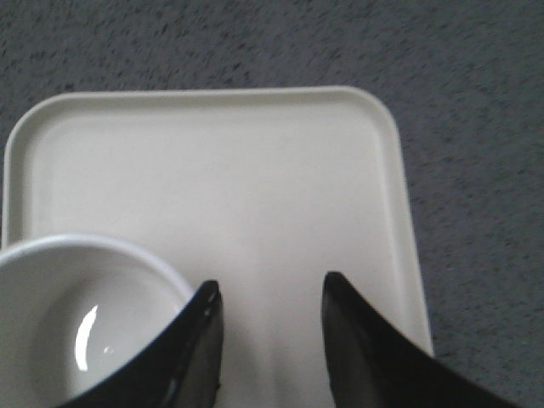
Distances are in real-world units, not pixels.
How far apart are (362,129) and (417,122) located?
4.1cm

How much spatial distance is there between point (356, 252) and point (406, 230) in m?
0.03

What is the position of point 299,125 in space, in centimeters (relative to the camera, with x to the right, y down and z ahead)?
(1.9, -4.3, 26.3)

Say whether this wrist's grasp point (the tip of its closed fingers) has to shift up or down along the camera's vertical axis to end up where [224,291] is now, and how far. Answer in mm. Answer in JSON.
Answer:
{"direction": "down", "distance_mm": 22}

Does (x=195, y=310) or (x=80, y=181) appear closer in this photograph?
(x=195, y=310)

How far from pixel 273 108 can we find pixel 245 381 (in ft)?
0.52

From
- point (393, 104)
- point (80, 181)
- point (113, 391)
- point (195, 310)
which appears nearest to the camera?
point (113, 391)

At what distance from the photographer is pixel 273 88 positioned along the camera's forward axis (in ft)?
0.88

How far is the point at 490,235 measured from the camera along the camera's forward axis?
27.2cm

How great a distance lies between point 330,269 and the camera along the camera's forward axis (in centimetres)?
24.6

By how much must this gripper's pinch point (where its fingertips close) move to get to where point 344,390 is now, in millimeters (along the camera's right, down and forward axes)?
(14, 11, -23)

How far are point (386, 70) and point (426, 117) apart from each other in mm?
42

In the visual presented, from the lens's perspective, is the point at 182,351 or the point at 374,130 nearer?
the point at 182,351

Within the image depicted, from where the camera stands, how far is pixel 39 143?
0.23 metres

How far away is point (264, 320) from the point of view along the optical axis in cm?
23.4

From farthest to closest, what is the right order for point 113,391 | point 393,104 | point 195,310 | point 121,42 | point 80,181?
point 393,104
point 121,42
point 80,181
point 195,310
point 113,391

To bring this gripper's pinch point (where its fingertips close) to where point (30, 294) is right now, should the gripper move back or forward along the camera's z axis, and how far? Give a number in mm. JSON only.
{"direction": "forward", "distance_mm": 61}

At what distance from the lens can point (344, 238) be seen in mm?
252

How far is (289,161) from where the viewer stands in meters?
0.26

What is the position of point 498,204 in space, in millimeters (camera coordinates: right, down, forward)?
(151, 7, 278)

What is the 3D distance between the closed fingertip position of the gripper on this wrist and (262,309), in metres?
0.12

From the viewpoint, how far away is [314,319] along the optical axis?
23.8 cm

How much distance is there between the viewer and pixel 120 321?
21.2 centimetres

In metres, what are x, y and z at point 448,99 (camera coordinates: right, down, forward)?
(0.122, -0.065, 0.288)

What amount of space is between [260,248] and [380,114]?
0.11 meters

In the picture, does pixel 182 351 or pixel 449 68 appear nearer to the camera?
pixel 182 351
